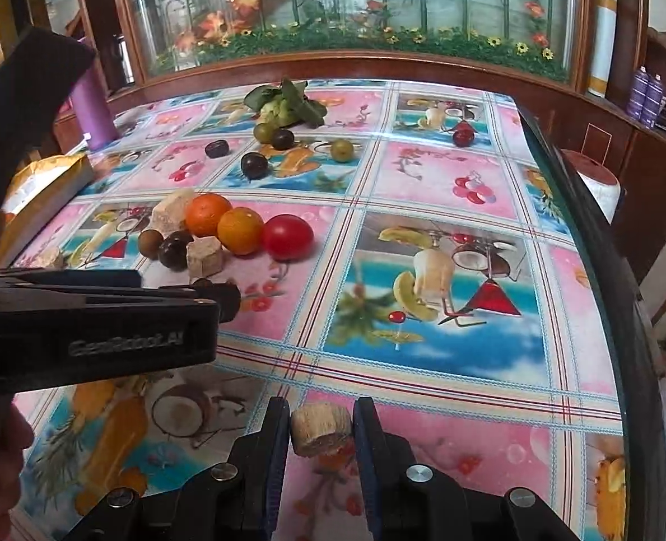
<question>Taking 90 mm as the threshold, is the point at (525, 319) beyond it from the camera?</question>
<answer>yes</answer>
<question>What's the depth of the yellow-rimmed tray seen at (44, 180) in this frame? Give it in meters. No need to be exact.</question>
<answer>0.40 m</answer>
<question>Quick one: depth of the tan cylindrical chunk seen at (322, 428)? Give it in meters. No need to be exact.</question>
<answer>0.10 m</answer>
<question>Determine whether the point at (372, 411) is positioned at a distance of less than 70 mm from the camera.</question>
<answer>no</answer>
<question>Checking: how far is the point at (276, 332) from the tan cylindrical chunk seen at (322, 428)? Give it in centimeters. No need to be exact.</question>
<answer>9 cm</answer>
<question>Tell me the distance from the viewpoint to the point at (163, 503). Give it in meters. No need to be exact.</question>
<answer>0.06 m</answer>
